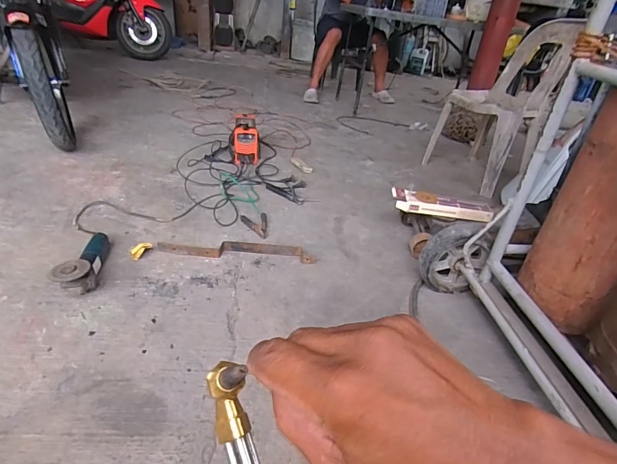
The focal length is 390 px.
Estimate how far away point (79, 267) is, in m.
1.072
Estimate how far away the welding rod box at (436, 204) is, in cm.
141.8
